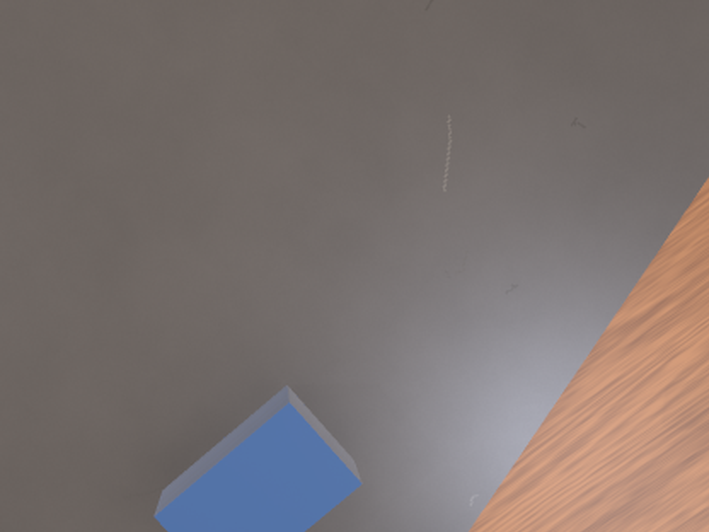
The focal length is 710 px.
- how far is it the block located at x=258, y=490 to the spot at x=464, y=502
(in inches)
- about 2.9 in
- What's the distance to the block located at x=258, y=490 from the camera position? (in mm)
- about 216 mm
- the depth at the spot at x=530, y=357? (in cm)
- about 24.4 cm
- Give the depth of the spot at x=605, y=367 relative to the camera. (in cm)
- about 24.9 cm
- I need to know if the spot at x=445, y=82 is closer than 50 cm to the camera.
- yes
